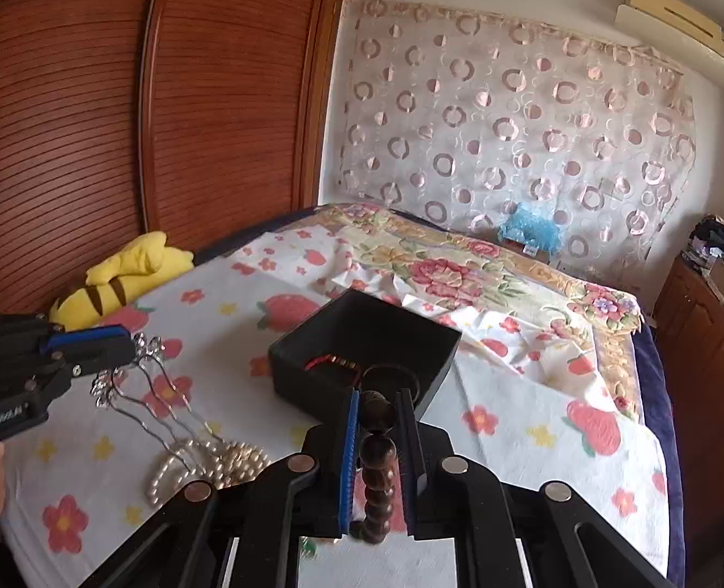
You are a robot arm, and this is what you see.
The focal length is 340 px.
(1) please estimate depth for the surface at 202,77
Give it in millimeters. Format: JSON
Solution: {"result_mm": 767}
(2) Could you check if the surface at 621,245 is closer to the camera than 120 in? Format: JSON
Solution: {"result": true}
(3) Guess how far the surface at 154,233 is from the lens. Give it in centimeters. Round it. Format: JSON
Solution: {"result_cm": 64}
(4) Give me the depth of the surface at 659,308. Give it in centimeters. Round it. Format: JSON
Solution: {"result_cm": 147}
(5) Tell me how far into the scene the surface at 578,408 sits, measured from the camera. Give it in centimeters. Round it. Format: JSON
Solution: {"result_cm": 30}
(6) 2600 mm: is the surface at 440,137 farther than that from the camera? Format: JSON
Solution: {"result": false}
